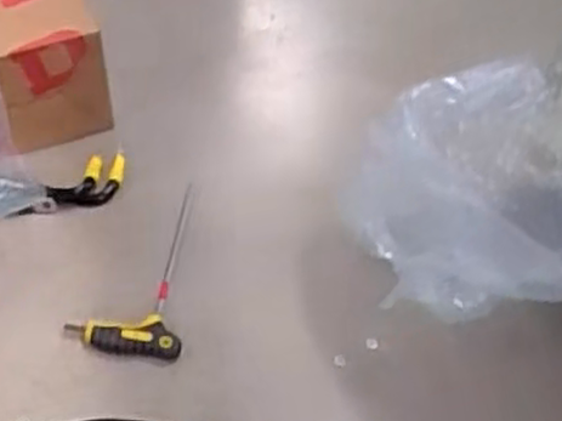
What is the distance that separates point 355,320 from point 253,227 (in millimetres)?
133

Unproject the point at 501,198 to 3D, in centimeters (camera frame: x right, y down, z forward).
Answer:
(16.8, -0.9, 69.2)

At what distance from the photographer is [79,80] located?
750 mm

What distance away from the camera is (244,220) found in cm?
75.6

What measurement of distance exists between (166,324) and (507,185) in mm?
281

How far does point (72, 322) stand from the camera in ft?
2.163

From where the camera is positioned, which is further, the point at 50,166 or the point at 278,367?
the point at 50,166

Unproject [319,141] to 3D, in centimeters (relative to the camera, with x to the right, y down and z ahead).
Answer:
(3.4, -6.3, 79.8)

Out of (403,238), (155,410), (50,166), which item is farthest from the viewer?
(50,166)

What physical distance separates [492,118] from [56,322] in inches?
14.21

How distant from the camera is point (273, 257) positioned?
722 mm

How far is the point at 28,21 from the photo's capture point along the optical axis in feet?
2.558

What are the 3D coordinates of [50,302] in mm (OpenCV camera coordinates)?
(-181, 73, 669)

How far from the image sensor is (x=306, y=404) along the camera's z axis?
62.8 centimetres

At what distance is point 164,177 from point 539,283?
0.338 metres

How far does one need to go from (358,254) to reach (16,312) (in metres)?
0.274

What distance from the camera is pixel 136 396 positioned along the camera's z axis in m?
0.626

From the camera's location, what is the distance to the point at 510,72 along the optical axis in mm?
636

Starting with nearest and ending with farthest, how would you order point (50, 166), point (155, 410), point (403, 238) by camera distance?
point (155, 410) < point (403, 238) < point (50, 166)

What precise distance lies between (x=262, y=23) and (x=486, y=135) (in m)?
0.324

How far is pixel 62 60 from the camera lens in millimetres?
723

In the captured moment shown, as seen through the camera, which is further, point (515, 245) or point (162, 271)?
point (162, 271)

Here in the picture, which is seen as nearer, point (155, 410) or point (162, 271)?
point (155, 410)
